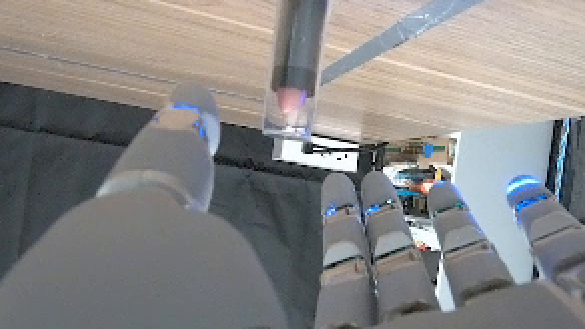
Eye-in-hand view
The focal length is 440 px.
Q1. What's the camera's distance to the lipstick @ (299, 9)? A rough figure will do. Don't use digits.
A1. seventeen centimetres

Q2. Need to know the nearer one: pixel (281, 207) or pixel (559, 133).
A2. pixel (281, 207)

Q3. What's the camera's distance to pixel (29, 185)? A rough figure will do. Don't use digits.
A3. eighty centimetres

Q4. For pixel (1, 85) and pixel (89, 17), which is farther from the camera?
A4. pixel (1, 85)

Q5. What's the straight distance from pixel (281, 207) over to pixel (29, 185)? A rough figure will do. Don't use digits.
A5. forty-seven centimetres

Q6. What's the distance from my viewpoint to pixel (493, 133)? A rough figure will do. Don't use digits.
A6. one hundred seventy-seven centimetres

Q7. What's the depth of pixel (473, 83) in this frame? A rough figure will do. Don't use digits.
A7. thirty-four centimetres

